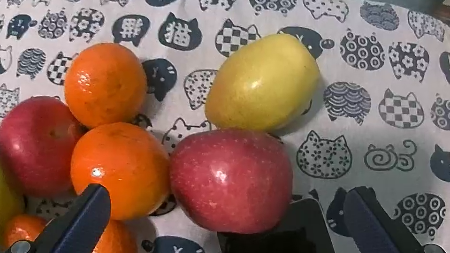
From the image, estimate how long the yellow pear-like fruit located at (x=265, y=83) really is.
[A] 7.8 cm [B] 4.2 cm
A

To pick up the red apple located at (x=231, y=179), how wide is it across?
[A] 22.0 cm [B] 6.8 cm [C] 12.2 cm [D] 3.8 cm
B

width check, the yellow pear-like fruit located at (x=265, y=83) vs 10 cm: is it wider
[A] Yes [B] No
B

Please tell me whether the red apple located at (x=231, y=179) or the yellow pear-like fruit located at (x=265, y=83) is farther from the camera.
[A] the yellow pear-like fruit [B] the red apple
A

